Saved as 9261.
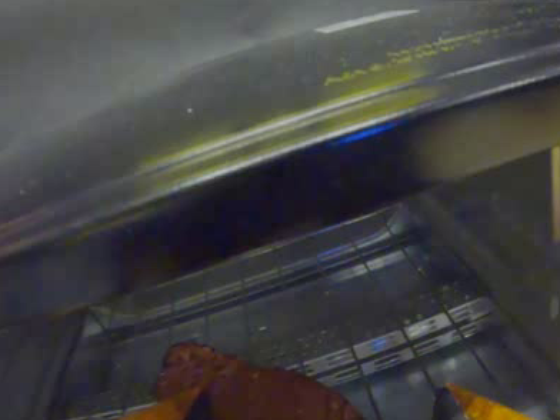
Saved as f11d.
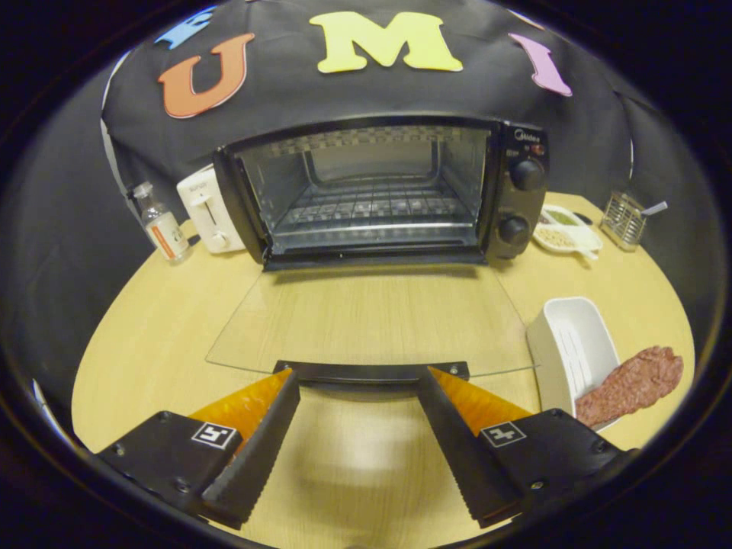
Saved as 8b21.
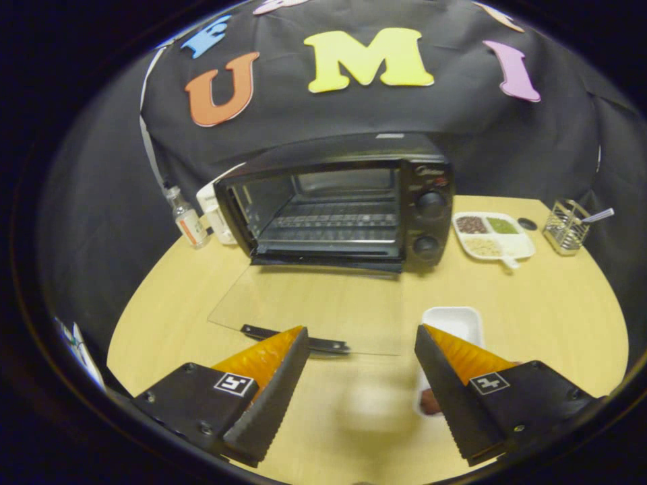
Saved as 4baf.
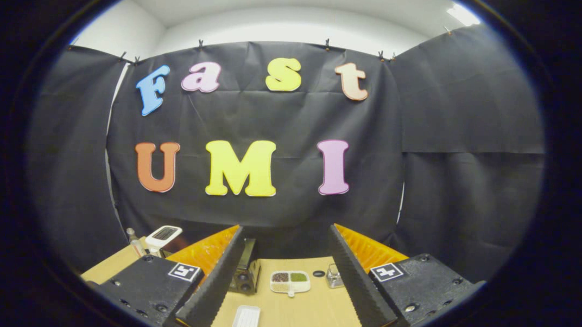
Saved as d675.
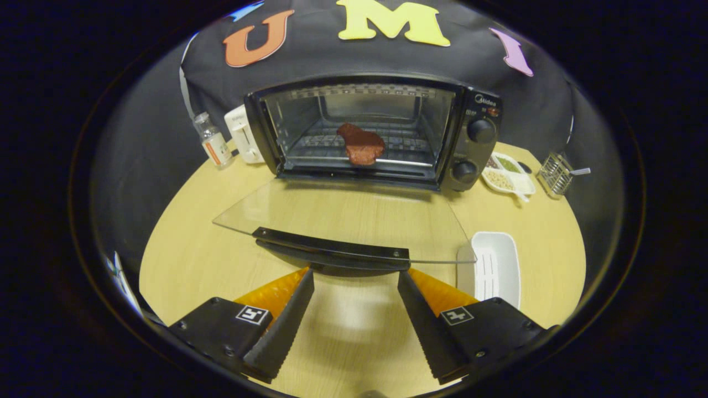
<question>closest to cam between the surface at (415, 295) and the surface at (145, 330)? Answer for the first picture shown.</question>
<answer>surface at (415, 295)</answer>
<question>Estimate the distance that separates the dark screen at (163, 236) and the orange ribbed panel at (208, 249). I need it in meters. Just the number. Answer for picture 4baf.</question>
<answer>0.793</answer>
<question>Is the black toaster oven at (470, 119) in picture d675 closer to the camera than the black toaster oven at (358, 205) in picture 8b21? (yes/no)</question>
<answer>yes</answer>
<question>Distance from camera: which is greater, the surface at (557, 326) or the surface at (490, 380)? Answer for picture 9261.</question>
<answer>surface at (490, 380)</answer>
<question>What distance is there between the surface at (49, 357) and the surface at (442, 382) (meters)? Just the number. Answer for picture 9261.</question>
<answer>0.223</answer>
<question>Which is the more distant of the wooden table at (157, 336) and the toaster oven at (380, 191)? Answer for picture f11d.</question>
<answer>toaster oven</answer>
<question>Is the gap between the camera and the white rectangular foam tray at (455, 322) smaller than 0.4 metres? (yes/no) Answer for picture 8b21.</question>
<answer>yes</answer>
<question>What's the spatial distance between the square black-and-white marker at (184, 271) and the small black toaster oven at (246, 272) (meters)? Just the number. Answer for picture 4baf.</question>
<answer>0.493</answer>
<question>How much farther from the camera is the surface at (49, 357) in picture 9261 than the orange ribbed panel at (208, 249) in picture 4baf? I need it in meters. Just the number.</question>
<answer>0.146</answer>
